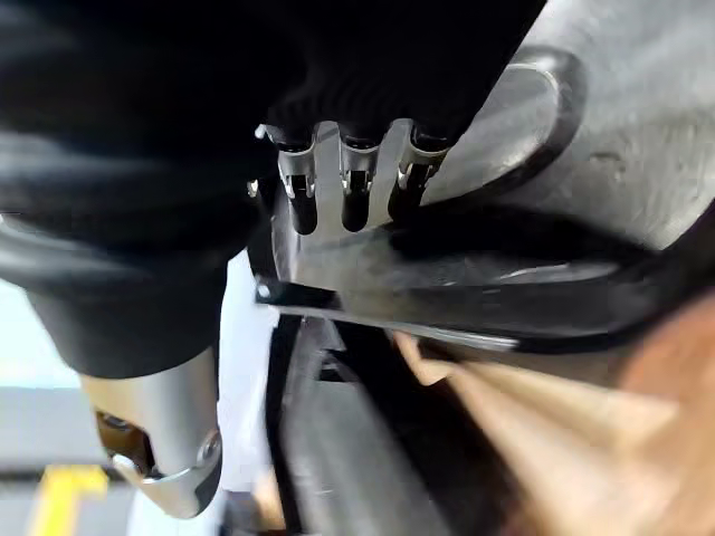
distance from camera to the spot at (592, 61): 14.1 cm
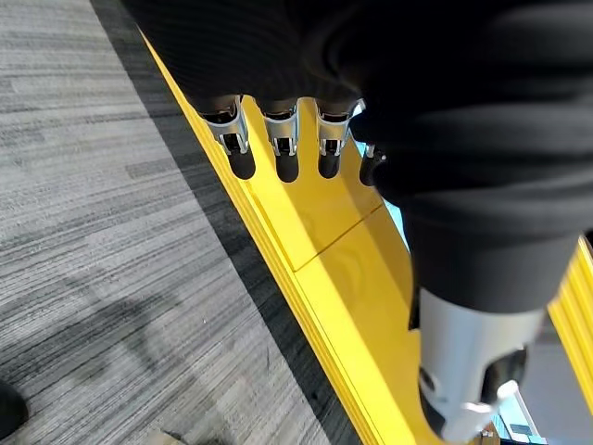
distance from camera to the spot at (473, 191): 5.0 cm
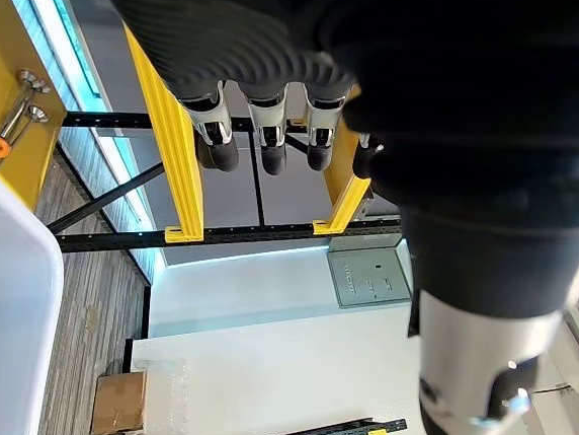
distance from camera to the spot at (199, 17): 7.4 cm
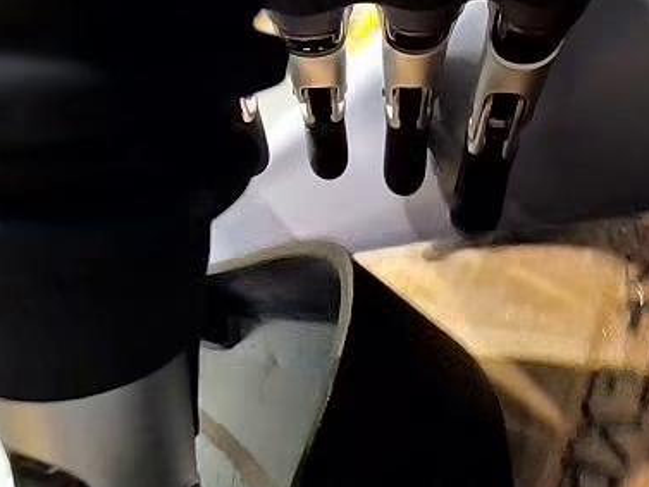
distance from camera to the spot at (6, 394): 7.5 cm
